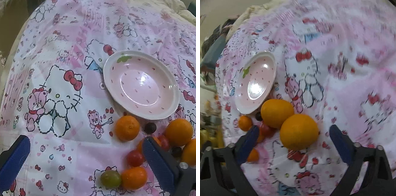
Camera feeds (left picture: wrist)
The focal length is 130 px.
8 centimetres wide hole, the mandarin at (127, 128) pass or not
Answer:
Yes
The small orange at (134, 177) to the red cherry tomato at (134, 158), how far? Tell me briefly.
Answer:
About 3.7 centimetres, straight-line.
